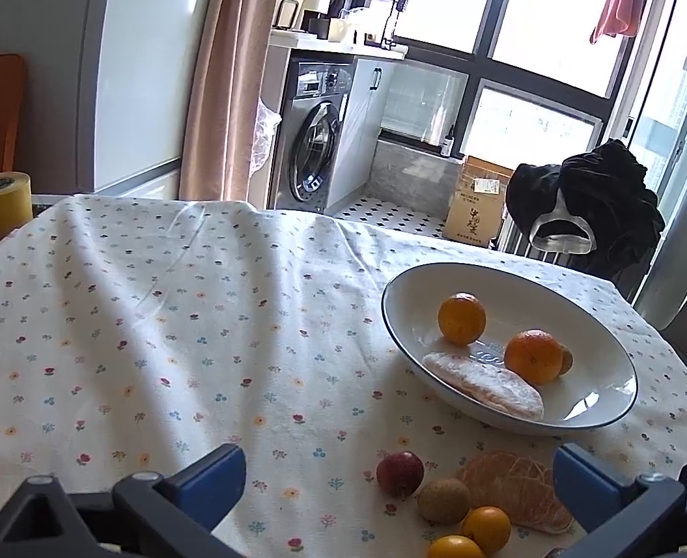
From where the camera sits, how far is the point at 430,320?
38.6 centimetres

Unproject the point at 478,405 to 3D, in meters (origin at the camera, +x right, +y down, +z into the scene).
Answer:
(0.078, 0.073, 0.266)

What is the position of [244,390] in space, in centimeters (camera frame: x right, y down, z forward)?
(-6.4, 6.9, 29.7)

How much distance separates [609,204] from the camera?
1117mm

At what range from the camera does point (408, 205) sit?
298.2 cm

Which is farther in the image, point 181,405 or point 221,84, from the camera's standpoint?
point 221,84

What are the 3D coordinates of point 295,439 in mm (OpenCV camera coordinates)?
(-29, 92, 270)

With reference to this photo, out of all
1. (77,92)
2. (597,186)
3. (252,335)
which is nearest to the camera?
(252,335)

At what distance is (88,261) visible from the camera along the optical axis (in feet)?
1.23

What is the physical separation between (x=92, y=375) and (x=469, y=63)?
279.5cm

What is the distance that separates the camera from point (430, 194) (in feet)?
9.61

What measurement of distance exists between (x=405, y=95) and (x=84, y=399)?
9.404ft

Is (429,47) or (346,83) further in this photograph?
(429,47)

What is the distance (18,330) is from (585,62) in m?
2.89

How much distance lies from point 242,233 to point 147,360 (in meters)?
0.23

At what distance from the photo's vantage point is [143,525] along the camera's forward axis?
7.2 cm

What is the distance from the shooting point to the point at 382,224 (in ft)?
8.63

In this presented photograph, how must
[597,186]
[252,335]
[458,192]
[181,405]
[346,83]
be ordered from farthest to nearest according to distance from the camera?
[458,192], [346,83], [597,186], [252,335], [181,405]

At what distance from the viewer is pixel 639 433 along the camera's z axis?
0.32m

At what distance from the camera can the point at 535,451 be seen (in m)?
0.29

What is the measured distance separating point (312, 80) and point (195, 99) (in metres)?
0.70

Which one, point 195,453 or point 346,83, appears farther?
point 346,83

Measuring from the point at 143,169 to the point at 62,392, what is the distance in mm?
932
